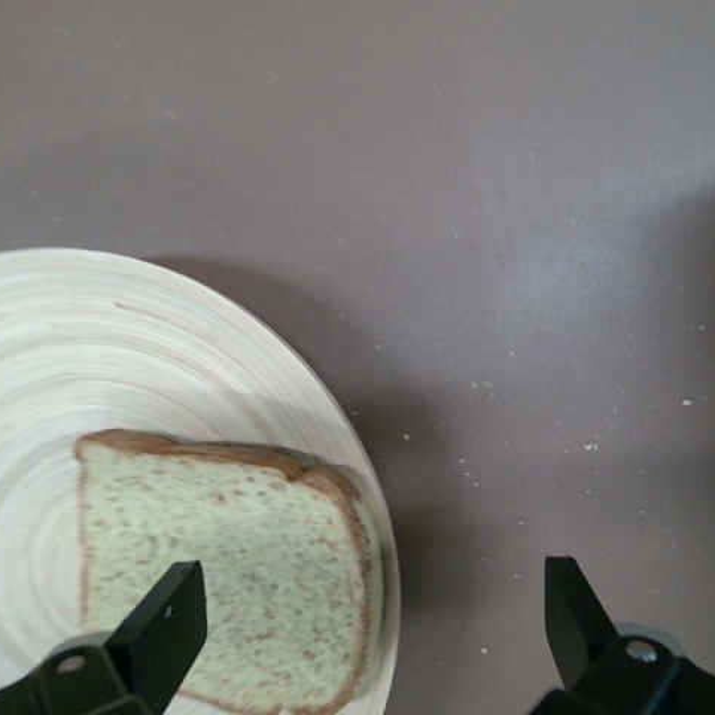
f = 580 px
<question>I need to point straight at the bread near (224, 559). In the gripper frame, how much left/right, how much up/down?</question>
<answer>6.8 centimetres to the left, 3.3 centimetres down</answer>
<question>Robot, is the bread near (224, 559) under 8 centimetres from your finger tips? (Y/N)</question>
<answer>N</answer>
